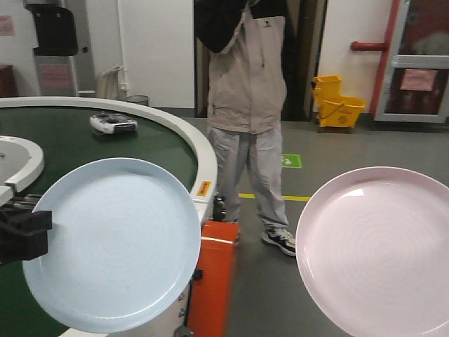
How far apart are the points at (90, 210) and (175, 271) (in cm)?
11.9
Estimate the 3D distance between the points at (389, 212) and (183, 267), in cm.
23.8
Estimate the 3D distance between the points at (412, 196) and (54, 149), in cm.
128.4
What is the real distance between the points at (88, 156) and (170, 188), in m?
0.958
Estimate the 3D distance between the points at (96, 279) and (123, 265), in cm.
3.1
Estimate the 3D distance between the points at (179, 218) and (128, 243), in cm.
6.3
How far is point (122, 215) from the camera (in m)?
0.398
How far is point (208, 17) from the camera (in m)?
1.454
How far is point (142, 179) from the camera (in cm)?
41.8
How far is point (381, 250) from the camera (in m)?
0.370
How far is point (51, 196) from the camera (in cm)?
38.5
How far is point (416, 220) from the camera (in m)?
0.375
